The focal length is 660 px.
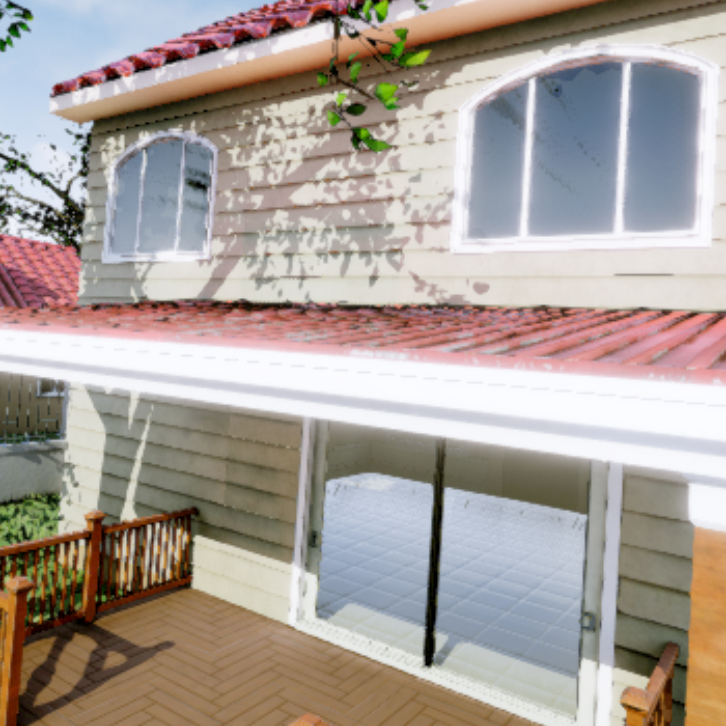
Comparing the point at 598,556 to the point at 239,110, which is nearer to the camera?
the point at 598,556

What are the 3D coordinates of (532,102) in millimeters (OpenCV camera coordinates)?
(1413, -2219, 5595)

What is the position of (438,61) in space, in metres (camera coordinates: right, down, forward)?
(0.69, -2.81, 6.03)

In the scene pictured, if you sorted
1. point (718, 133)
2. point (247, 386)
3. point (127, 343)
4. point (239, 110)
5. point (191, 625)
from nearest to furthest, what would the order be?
point (247, 386)
point (127, 343)
point (718, 133)
point (191, 625)
point (239, 110)

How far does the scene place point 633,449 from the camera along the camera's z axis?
2.22 meters

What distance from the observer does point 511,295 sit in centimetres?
564

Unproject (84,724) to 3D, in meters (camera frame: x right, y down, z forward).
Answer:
(-2.00, 2.55, 4.77)

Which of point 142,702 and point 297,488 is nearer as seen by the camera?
point 142,702

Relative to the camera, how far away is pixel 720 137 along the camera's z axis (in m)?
4.86

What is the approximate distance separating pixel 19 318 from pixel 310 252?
9.92 feet

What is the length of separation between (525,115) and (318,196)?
2166 millimetres

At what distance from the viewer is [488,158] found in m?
5.82

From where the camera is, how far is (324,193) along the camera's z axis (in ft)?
21.9

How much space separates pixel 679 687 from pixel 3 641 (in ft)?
15.6

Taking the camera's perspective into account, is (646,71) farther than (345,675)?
No

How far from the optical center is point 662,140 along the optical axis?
5101 mm

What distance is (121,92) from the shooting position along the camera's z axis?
7707 mm

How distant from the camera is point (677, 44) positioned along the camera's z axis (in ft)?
16.4

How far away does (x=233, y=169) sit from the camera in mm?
7359

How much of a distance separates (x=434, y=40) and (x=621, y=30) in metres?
1.64

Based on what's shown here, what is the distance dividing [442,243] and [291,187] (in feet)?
6.29

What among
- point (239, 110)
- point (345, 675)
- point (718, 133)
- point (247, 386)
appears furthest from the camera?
point (239, 110)

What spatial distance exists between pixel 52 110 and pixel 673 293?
25.8ft
